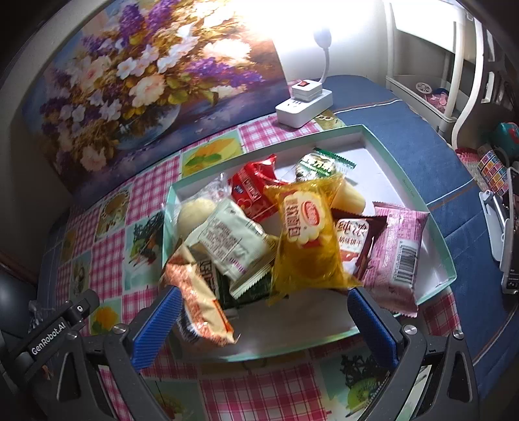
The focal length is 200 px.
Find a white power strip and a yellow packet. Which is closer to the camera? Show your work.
White power strip: at (294, 113), depth: about 27.0 cm
Yellow packet: at (308, 255), depth: about 12.9 cm
Comparison: 12.9 < 27.0
Answer: yellow packet
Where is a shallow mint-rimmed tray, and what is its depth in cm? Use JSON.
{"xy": [314, 317], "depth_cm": 16.8}
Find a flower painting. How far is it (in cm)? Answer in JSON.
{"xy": [154, 76], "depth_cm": 23.4}
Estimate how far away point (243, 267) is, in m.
0.160
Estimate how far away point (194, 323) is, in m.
0.132
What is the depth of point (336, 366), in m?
0.142
